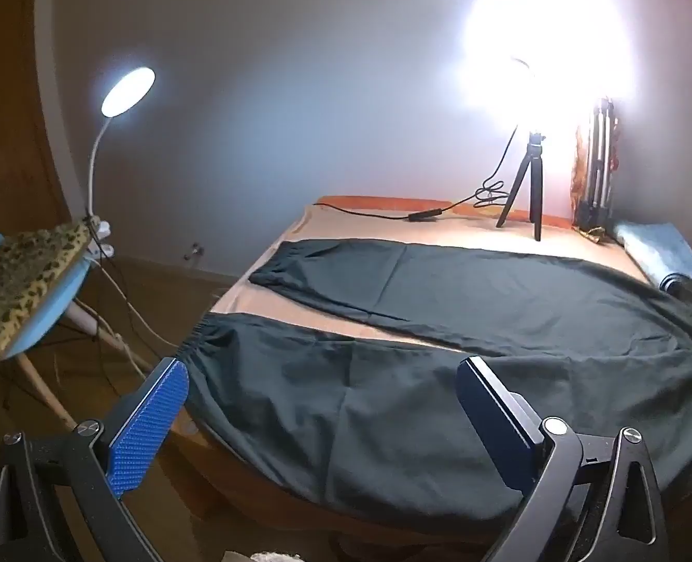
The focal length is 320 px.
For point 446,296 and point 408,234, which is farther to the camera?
point 408,234

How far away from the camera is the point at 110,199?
94.1cm

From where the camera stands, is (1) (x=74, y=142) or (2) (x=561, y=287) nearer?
(2) (x=561, y=287)

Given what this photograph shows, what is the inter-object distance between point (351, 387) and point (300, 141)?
57.1 centimetres

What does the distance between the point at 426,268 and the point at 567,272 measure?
0.762 feet

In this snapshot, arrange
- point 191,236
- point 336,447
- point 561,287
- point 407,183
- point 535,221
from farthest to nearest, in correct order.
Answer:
point 191,236, point 407,183, point 535,221, point 561,287, point 336,447

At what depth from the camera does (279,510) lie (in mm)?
335

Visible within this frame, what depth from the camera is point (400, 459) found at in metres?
0.226

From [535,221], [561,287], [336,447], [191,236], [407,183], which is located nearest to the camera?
[336,447]

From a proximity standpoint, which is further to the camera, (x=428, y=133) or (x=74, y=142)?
(x=74, y=142)

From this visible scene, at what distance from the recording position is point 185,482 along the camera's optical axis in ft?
1.175

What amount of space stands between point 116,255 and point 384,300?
129.5 centimetres

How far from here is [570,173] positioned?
1.729 feet

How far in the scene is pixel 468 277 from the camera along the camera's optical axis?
0.417 metres

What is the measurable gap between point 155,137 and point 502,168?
915 millimetres

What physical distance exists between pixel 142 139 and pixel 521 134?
1.007 m

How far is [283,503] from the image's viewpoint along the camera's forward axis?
30.4cm

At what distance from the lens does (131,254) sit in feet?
3.576

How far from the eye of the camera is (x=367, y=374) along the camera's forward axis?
11.63 inches

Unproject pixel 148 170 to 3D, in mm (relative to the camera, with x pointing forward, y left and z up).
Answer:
(816, 616, 345)

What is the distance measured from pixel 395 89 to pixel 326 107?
15.3cm

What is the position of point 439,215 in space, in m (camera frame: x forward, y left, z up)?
(0.590, -0.182, 0.124)

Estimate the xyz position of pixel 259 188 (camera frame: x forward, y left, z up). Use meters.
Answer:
(0.766, 0.217, 0.236)
